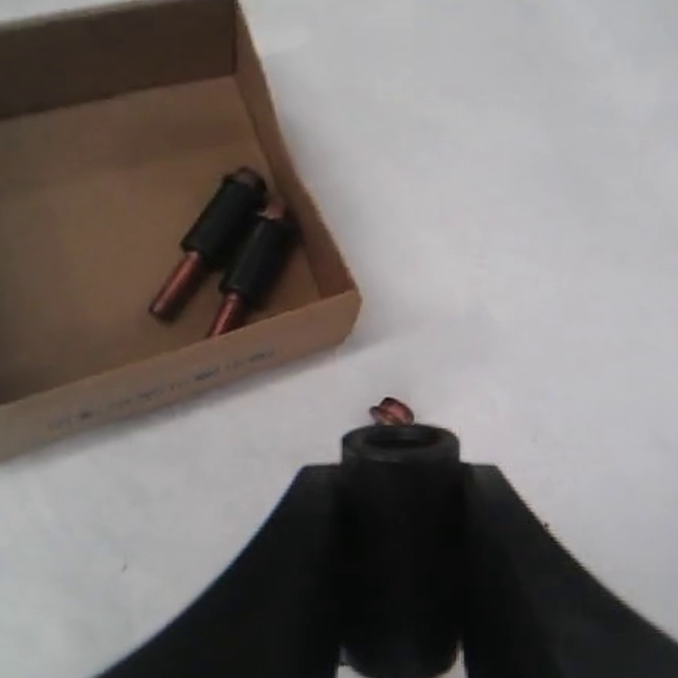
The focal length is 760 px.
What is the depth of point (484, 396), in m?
0.330
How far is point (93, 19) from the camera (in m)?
0.308
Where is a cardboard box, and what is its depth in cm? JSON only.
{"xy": [67, 141], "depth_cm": 33.1}
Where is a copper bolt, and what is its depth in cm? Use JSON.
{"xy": [391, 411], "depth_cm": 30.9}
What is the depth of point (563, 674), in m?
0.065
